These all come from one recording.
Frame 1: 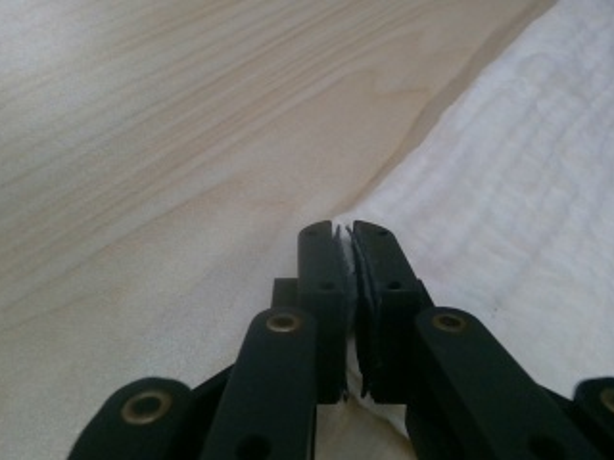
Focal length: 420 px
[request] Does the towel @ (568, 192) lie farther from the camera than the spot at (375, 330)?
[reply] yes
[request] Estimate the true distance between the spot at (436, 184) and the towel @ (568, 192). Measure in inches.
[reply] 2.3 inches
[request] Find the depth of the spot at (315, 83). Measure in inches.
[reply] 6.0 inches
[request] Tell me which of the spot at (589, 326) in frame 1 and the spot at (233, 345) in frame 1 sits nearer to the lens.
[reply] the spot at (233, 345) in frame 1
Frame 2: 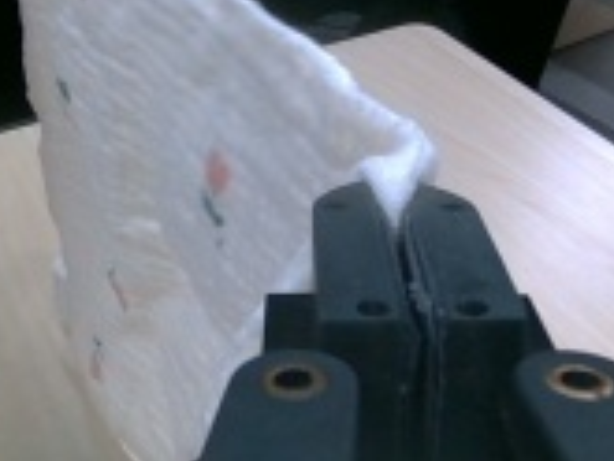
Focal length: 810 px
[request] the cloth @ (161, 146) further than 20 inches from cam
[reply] no
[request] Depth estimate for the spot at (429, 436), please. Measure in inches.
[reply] 3.2 inches
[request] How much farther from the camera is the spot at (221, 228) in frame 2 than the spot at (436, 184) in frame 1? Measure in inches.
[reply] 2.9 inches
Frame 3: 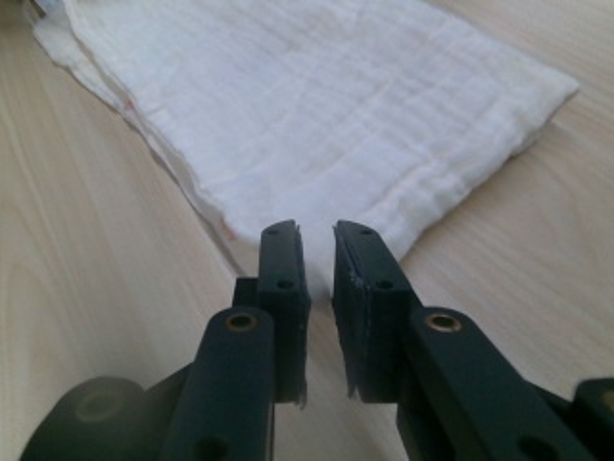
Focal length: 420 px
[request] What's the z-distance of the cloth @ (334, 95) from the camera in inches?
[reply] 7.2 inches
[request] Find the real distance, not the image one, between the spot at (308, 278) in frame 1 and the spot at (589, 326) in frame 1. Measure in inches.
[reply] 3.8 inches
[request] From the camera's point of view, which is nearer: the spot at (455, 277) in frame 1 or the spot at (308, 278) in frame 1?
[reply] the spot at (308, 278) in frame 1
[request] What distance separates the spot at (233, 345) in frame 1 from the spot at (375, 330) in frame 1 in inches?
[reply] 1.6 inches
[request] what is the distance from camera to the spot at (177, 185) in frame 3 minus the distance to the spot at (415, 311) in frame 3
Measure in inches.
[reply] 3.9 inches
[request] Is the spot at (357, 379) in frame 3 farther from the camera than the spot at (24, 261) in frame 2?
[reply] no
